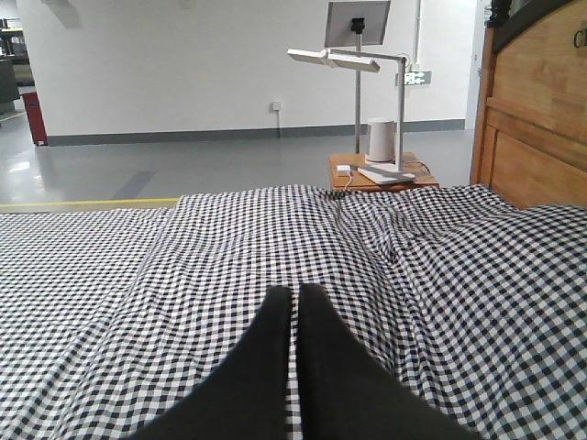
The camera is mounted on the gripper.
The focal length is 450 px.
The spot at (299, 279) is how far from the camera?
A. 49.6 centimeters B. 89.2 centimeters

B

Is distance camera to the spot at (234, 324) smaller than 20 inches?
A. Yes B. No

B

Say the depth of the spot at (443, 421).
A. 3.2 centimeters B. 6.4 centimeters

B

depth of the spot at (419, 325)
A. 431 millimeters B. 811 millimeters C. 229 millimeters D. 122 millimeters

B

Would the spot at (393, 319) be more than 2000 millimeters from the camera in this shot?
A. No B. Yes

A

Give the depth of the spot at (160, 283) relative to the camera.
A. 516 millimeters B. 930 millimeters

B

